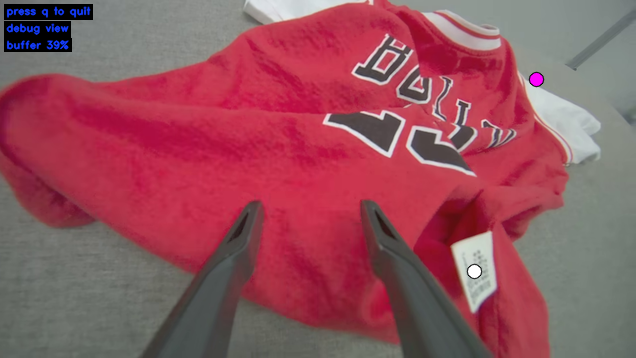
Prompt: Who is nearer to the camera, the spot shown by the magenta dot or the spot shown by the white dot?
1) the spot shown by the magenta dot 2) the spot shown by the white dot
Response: 2)

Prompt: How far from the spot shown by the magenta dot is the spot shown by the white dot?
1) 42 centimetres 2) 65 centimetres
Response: 1)

